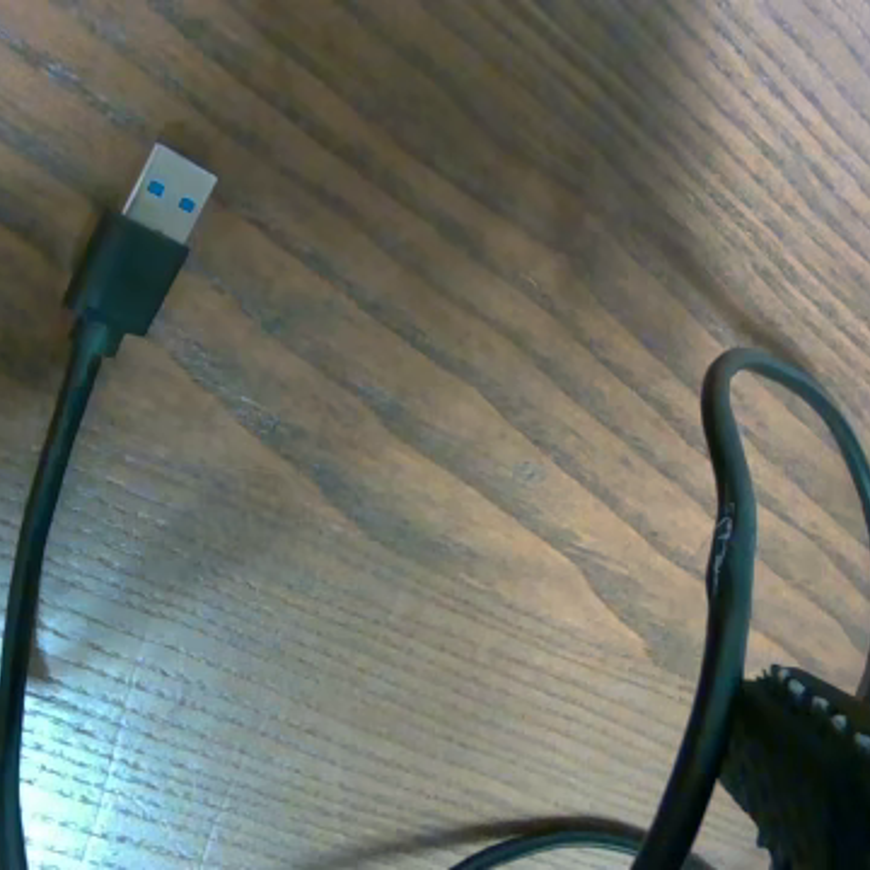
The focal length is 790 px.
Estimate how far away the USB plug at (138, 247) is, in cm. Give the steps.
Real size ≈ 3.2 cm
Edge pixels: (98, 324), (185, 160)
Size in pixels = √((185 − 98)² + (324 − 160)²) = 186 px
Depth = focal length × real size ÷ size in pixels = 790 × 3.2 ÷ 186 = 13.6 cm
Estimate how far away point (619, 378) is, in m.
0.17
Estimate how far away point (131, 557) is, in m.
0.15
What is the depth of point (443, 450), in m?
0.16
